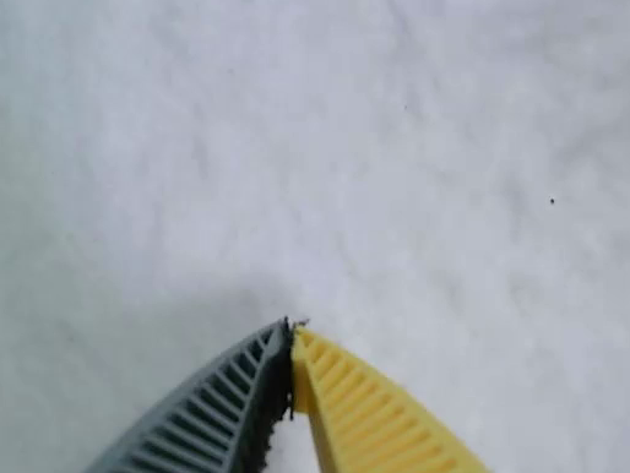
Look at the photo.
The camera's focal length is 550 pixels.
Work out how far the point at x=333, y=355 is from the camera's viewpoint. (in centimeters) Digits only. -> 11.4
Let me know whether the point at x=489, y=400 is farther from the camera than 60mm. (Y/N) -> Y
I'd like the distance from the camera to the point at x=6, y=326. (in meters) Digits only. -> 0.142
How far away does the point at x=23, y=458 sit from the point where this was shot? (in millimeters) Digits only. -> 137
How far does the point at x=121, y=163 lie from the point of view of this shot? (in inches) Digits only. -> 5.7
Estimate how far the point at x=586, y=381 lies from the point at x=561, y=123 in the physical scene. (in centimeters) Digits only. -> 6.5
